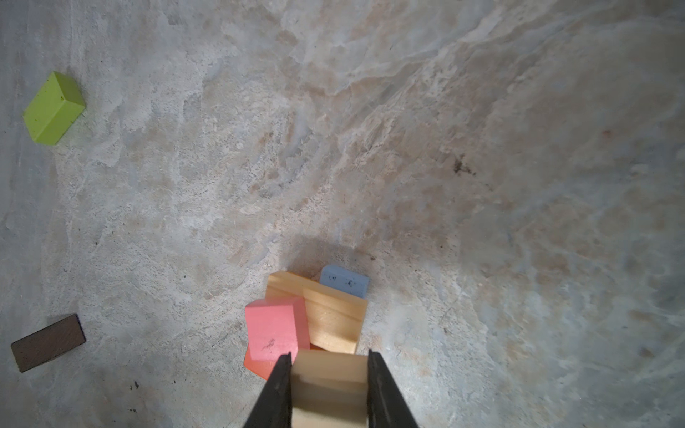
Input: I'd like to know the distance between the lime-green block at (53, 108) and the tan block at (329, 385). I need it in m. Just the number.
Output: 0.32
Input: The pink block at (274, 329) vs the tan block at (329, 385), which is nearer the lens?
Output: tan block
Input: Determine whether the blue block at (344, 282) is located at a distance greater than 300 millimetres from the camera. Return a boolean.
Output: False
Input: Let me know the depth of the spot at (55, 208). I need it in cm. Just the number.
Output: 25
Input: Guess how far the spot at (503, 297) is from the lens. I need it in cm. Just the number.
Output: 13
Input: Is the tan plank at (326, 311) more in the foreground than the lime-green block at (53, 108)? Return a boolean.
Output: True
